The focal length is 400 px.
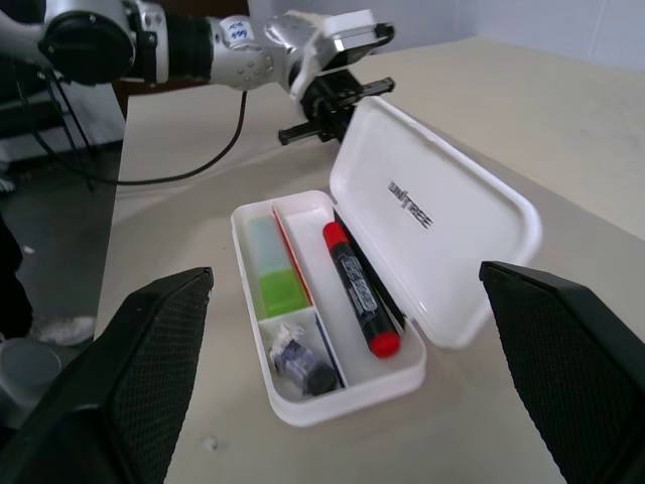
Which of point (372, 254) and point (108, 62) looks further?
point (108, 62)

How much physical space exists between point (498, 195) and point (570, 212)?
0.720 ft

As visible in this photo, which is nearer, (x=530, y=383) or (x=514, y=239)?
(x=530, y=383)

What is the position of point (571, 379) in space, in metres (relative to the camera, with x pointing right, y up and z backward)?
(0.044, -0.024, -0.068)

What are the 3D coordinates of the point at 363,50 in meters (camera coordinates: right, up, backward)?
(0.037, 0.152, -0.312)

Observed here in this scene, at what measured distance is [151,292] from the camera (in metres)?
0.078

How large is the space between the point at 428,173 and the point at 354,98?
164mm

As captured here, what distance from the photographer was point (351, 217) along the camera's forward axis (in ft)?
0.932

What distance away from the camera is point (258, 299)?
245mm

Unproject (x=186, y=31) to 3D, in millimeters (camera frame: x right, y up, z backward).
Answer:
(-110, 179, -334)

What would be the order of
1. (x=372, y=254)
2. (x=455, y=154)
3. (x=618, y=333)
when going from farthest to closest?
(x=372, y=254)
(x=455, y=154)
(x=618, y=333)

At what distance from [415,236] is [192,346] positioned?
15.9 cm

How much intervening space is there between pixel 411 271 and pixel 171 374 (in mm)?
166

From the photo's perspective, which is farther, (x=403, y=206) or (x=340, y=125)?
(x=340, y=125)

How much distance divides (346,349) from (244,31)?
29.1 centimetres

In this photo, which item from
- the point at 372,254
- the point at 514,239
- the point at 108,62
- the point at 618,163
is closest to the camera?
the point at 514,239

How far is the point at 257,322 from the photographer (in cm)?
22.0

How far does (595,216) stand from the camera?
0.329 m

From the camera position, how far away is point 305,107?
366mm

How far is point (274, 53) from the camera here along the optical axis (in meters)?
0.361

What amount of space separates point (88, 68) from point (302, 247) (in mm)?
216

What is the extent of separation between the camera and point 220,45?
34.7cm

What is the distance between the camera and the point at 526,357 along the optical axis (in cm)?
8.1
